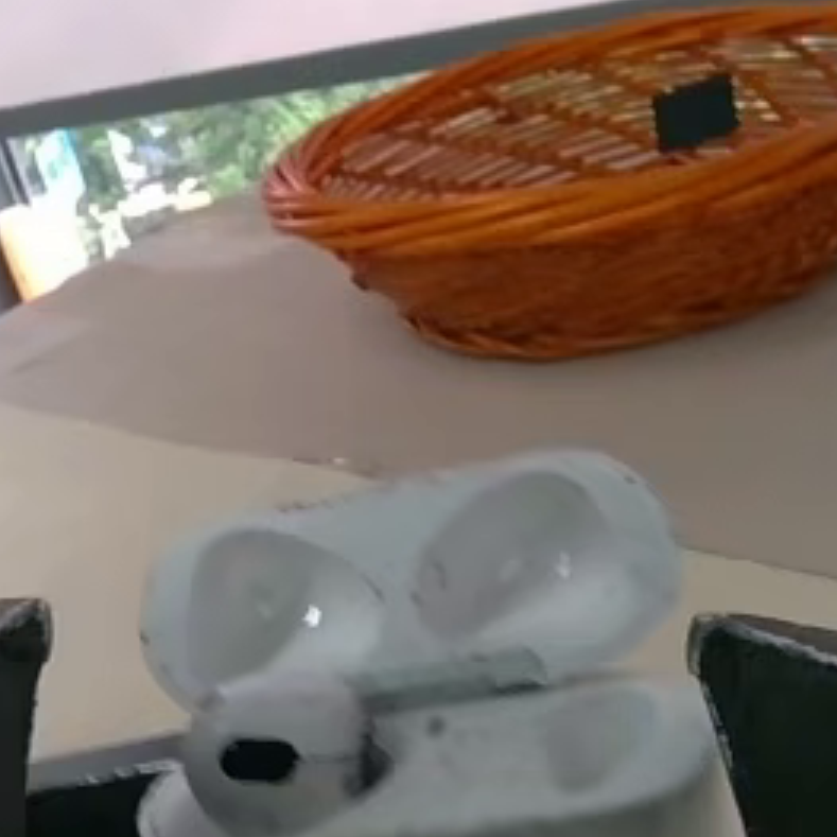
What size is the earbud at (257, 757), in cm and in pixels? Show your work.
True span ≈ 1.7 cm
Opposite edges: (185, 775), (371, 731)
Span in the image = √((371 − 185)² + (775 − 731)²) = 191 px
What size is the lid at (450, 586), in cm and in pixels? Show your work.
True span ≈ 4.9 cm
Opposite edges: (144, 650), (674, 541)
Span in the image = √((674 − 144)² + (650 − 541)²) = 541 px
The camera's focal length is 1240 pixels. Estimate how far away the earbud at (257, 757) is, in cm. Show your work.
Distance = focal length × true span / span in the image = 1240 × 1.7 / 191 = 11.0 cm
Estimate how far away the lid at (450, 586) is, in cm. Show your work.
Distance = focal length × true span / span in the image = 1240 × 4.9 / 541 = 11.2 cm
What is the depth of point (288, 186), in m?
0.477
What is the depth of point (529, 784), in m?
0.100
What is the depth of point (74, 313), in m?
0.656
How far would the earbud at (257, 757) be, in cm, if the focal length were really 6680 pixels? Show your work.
Distance = focal length × true span / span in the image = 6680 × 1.7 / 191 = 59.5 cm
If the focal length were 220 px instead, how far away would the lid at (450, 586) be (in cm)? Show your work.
Distance = focal length × true span / span in the image = 220 × 4.9 / 541 = 2.0 cm
